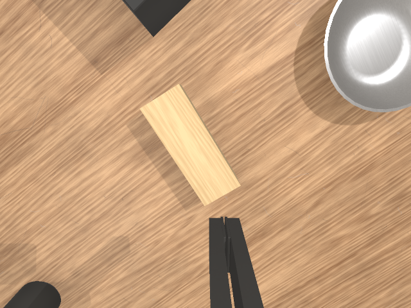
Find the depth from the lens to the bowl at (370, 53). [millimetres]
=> 252 mm from the camera.
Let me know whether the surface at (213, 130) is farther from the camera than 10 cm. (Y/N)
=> Y
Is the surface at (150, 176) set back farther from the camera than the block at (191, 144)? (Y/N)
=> Y
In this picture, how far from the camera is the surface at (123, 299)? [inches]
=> Around 13 in.
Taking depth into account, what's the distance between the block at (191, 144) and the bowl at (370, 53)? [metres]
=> Roughly 0.21 m.
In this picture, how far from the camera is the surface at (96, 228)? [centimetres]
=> Depth: 30 cm.
